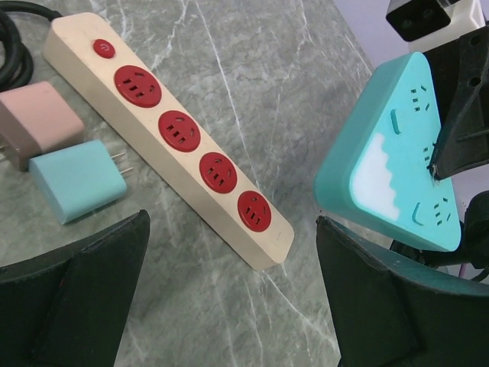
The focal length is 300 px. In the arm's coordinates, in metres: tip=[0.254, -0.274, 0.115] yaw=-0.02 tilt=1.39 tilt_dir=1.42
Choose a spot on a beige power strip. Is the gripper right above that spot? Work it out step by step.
Beige power strip: pixel (84, 49)
Spot straight below the gripper: (156, 258)
Offset right in the image ≈ -0.087 m
Offset up in the image ≈ 0.126 m
Image right, in the arm's axes = (cos(yaw), sin(yaw)) = (cos(-0.02), sin(-0.02)) = (1.000, -0.020)
Image up, in the arm's axes = (-sin(yaw), cos(yaw)) = (0.020, 1.000)
Move = offset right · image right + offset up · image up = -0.087 · (1.000, -0.020) + 0.126 · (0.020, 1.000) = (-0.084, 0.128) m
Goal = tip + move = (0.254, -0.274) + (-0.084, 0.128) = (0.170, -0.146) m
Distance to move = √((-0.084)² + 0.128²) = 0.153 m
Lined up (within 0.02 m)? 0.153 ≥ 0.02, so no
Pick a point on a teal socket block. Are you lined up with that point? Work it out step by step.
Teal socket block: pixel (374, 181)
Spot straight below the gripper: (156, 258)
Offset right in the image ≈ 0.078 m
Offset up in the image ≈ 0.033 m
Image right, in the arm's axes = (cos(yaw), sin(yaw)) = (cos(-0.02), sin(-0.02)) = (1.000, -0.020)
Image up, in the arm's axes = (-sin(yaw), cos(yaw)) = (0.020, 1.000)
Move = offset right · image right + offset up · image up = 0.078 · (1.000, -0.020) + 0.033 · (0.020, 1.000) = (0.079, 0.031) m
Goal = tip + move = (0.254, -0.274) + (0.079, 0.031) = (0.333, -0.243) m
Distance to move = √(0.079² + 0.031²) = 0.085 m
Lined up (within 0.02 m)? 0.085 ≥ 0.02, so no
